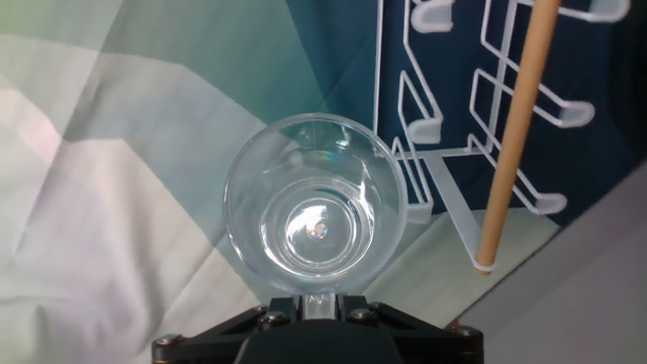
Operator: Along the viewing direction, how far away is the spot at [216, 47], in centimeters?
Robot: 44.0
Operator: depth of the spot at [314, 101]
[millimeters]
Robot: 478
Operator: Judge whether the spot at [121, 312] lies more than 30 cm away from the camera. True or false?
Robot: True
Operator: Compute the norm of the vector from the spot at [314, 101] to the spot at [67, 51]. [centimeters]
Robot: 23.9
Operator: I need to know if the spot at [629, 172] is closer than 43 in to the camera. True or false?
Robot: True
